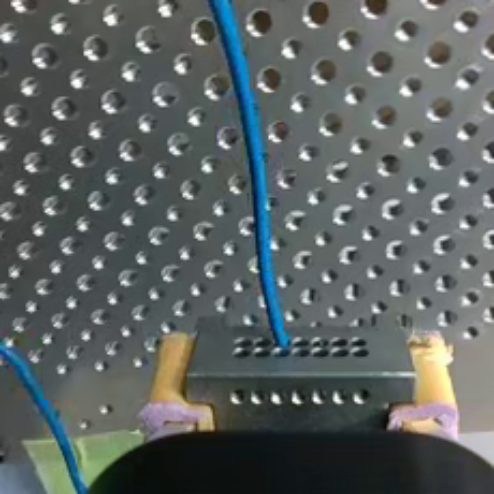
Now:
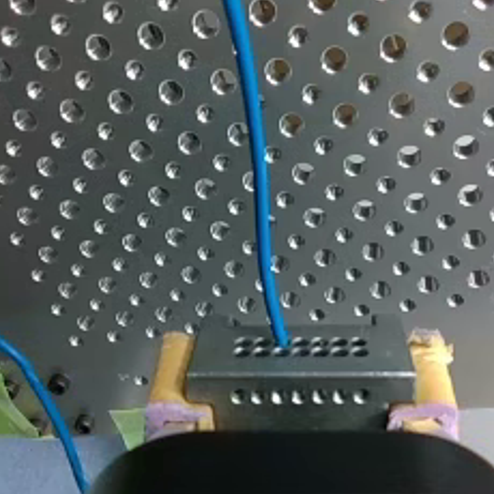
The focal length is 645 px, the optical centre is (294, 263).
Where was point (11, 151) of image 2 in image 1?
out of view
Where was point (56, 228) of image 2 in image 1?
out of view
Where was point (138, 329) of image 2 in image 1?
[51, 365]
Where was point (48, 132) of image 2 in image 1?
out of view
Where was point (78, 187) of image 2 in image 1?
out of view
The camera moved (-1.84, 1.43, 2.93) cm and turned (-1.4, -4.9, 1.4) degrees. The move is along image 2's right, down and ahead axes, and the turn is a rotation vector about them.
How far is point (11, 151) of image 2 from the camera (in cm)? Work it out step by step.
Same point in image 1: out of view, so can't triangulate
Depth by eye ≈ 25.8 cm
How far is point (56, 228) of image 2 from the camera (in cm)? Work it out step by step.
Same point in image 1: out of view, so can't triangulate
Depth by eye ≈ 27.9 cm
